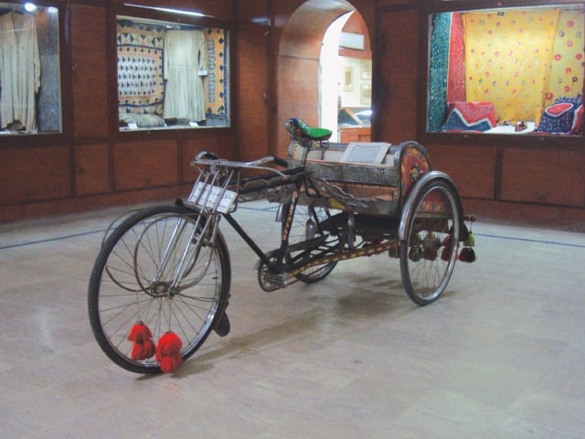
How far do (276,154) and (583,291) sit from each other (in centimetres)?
447

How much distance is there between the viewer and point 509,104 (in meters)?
7.01

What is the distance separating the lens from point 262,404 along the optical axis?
269cm

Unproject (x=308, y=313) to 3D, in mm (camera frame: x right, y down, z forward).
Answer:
(83, 485, 3851)

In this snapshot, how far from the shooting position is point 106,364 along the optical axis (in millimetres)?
3092

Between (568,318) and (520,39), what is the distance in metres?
3.82

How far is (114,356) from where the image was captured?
285 cm

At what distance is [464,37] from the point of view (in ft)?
23.3

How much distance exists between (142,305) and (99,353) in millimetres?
760

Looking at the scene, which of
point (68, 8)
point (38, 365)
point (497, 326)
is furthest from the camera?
point (68, 8)

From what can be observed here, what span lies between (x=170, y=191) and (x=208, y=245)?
4.88 m

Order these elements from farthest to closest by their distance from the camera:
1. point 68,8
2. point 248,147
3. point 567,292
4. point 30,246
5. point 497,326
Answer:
point 248,147 > point 68,8 > point 30,246 > point 567,292 > point 497,326

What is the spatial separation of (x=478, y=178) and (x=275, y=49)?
2733mm

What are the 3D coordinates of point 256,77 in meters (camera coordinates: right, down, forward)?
(-0.40, -1.59, 8.29)

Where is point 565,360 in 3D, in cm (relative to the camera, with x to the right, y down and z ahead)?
(116, 60, 317)

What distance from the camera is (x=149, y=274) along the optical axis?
471cm

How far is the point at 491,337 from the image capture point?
3.48 metres

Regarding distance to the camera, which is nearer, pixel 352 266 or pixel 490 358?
pixel 490 358

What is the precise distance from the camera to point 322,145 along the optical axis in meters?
4.15

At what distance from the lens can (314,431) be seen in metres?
2.47

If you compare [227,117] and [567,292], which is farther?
[227,117]

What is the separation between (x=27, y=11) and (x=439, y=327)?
4.70 metres

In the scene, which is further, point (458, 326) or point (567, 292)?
point (567, 292)
